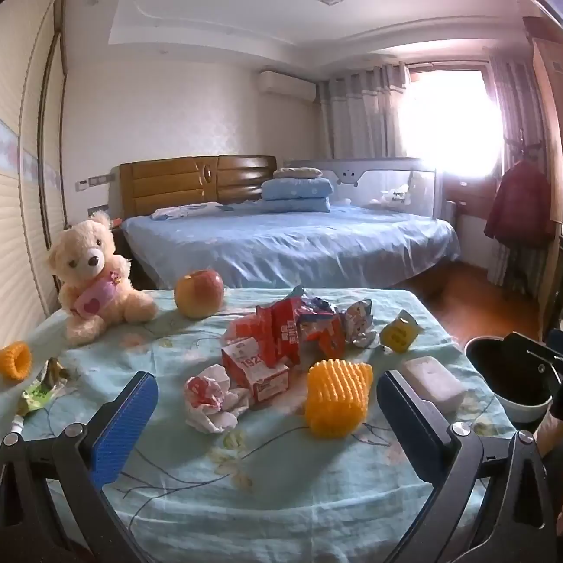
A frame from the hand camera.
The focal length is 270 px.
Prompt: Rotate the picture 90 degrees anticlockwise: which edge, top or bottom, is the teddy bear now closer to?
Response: Bottom

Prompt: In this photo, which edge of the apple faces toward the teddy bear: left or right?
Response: Left

